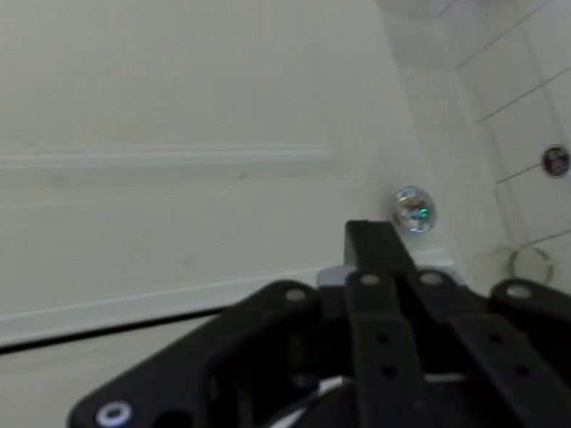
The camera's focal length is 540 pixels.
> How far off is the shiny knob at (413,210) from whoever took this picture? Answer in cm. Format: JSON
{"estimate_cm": 34.5}
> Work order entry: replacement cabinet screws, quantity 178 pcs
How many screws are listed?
The work order lists 178 pcs of replacement cabinet screws.
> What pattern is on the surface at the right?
White square tiles
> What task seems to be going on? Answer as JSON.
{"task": "reaching for or grasping a shiny knob on a white panel"}
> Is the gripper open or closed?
Closed, or nearly so
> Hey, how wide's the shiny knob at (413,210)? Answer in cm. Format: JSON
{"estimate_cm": 2.7}
